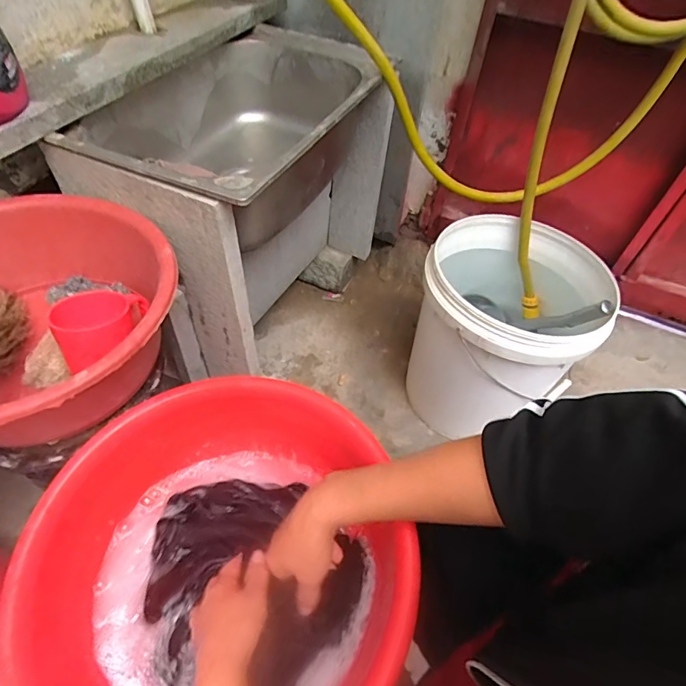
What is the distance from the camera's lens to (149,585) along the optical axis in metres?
0.49

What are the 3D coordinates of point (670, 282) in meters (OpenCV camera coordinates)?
(0.768, -0.142, 1.055)

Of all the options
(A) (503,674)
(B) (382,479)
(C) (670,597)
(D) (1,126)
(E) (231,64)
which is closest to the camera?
(C) (670,597)

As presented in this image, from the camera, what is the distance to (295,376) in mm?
1035

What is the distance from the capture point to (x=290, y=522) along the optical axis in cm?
40.8

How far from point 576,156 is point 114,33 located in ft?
3.05

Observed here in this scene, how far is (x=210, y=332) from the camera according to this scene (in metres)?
0.75

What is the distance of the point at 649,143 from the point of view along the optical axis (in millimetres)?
898

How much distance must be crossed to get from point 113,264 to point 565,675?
0.69m

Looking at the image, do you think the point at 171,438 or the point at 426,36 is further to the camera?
the point at 426,36

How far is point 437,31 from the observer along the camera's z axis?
0.92 meters

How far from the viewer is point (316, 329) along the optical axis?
3.687 feet

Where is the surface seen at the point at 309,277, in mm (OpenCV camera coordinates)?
(-89, -177, 1211)

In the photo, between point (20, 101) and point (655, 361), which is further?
point (655, 361)

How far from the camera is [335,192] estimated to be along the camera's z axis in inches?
41.55

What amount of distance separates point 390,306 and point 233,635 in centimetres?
94.3

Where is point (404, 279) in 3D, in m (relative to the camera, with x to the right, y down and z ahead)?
(0.172, -0.179, 1.265)

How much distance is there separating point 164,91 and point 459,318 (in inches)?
25.19

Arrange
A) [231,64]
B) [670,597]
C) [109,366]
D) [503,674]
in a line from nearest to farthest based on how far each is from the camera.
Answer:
[670,597] → [503,674] → [109,366] → [231,64]

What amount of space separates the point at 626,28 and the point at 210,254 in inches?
26.24

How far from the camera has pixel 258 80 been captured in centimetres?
91.1

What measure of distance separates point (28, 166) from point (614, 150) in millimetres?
1057
